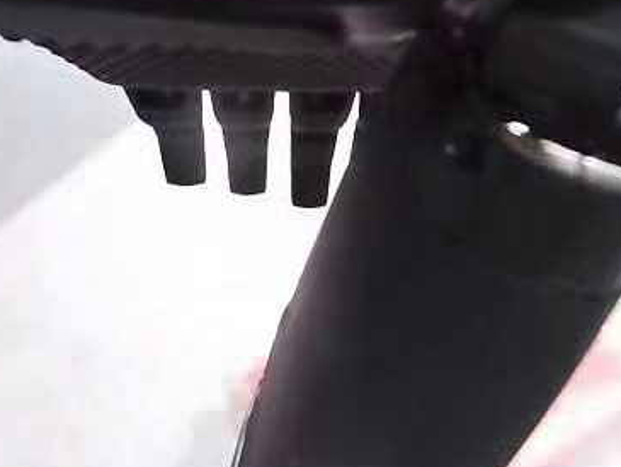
When you look at this picture and think about how far things are from the camera, which would you say is nearer, the point at column 402, row 137 or the point at column 262, row 450?
a. the point at column 262, row 450
b. the point at column 402, row 137
b

What depth does the camera see the point at column 390, row 297 at?
a. 3.7 cm
b. 6.7 cm
c. 2.0 cm
b

whats closer to the camera the point at column 45, row 353 or the point at column 484, row 437
a. the point at column 45, row 353
b. the point at column 484, row 437
b

